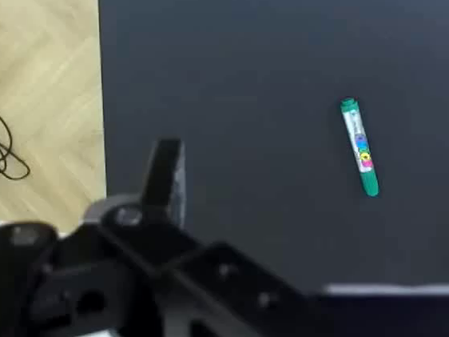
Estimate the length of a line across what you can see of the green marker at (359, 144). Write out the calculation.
Actual size ≈ 12.0 cm
Opposite edges: (347, 99), (373, 196)
Size in pixels = √((373 − 347)² + (196 − 99)²) = 100 px
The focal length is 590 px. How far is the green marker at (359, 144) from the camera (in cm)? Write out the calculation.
Distance = focal length × actual size / size in pixels = 590 × 12.0 / 100 = 70.8 cm
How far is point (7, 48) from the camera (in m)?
1.59
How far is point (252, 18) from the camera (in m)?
0.67
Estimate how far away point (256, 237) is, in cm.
74.9
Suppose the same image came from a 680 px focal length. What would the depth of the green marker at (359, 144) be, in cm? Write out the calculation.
Distance = focal length × actual size / size in pixels = 680 × 12.0 / 100 = 81.6 cm
